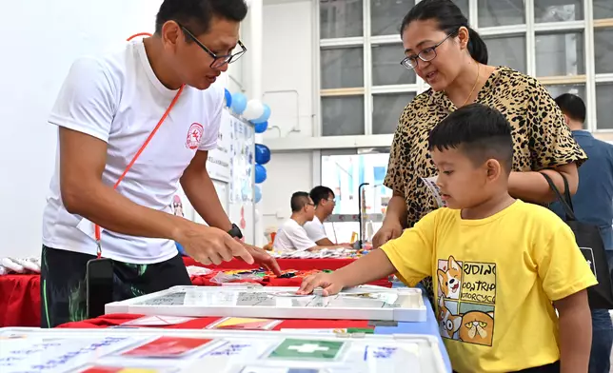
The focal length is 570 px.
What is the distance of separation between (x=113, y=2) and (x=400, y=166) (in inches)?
108

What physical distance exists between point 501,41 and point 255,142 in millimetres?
3385

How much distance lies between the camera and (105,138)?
1034 mm

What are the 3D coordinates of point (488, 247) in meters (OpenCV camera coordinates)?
(0.31, 0.10, 0.97)

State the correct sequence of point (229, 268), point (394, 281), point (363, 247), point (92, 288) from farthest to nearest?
point (363, 247), point (229, 268), point (394, 281), point (92, 288)

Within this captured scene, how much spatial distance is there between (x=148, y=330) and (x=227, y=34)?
2.21 ft

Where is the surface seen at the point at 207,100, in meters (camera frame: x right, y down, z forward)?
(-0.23, -0.20, 1.31)

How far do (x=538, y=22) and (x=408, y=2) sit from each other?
5.34 ft

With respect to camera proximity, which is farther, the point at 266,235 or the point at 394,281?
the point at 266,235

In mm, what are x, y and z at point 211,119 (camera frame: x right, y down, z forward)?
(-226, -160, 1356)

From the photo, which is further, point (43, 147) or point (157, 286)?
point (43, 147)

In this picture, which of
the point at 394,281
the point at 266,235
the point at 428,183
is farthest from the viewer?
the point at 266,235

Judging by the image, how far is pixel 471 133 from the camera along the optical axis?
1029mm

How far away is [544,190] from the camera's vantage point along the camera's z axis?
3.86 feet

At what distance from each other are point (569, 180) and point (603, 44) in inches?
262

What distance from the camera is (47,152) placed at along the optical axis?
280 centimetres

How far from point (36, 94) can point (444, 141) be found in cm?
230

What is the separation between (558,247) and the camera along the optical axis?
36.6 inches

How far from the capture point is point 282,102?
751 cm

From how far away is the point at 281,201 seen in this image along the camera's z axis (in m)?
7.39

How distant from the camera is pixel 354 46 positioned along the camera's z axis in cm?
751

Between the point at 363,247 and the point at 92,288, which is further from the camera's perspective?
the point at 363,247

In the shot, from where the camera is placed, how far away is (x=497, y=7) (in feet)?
23.6
